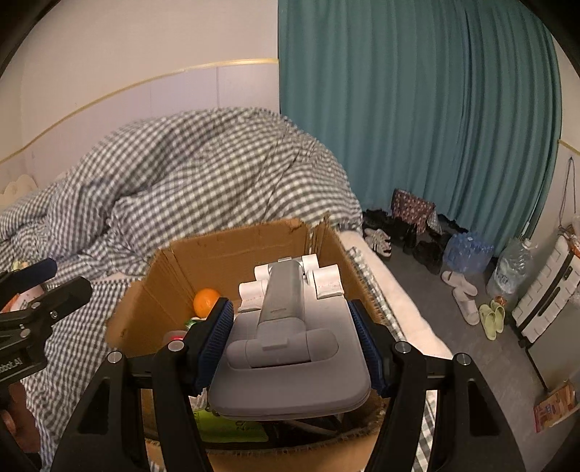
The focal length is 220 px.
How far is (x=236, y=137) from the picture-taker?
0.440 metres

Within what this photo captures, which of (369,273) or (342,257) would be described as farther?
(369,273)

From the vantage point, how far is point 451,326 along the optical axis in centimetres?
91.5

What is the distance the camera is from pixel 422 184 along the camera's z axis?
163.4 centimetres

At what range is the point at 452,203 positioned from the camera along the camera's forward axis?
169.5 centimetres

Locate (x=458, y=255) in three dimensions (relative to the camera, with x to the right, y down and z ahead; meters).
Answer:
(1.117, 0.080, 1.184)

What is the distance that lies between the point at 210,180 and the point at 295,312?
1.228 feet

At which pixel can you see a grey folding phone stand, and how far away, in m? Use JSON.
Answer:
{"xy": [290, 363], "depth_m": 0.078}

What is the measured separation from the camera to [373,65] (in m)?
1.023

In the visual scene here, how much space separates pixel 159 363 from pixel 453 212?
2323mm

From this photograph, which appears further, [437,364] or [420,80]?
[420,80]

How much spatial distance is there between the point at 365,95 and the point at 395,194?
0.834m

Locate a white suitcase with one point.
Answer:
(547, 305)

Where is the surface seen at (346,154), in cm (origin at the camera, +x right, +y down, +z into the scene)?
(37.6, -59.0, 138.5)

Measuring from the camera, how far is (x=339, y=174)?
0.605m

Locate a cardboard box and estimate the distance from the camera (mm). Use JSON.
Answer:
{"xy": [232, 247], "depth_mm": 326}

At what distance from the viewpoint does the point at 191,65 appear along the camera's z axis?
82.4 cm

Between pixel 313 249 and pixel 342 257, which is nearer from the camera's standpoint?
pixel 342 257

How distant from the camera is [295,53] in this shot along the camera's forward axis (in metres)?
0.926

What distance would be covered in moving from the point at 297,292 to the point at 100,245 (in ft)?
1.924
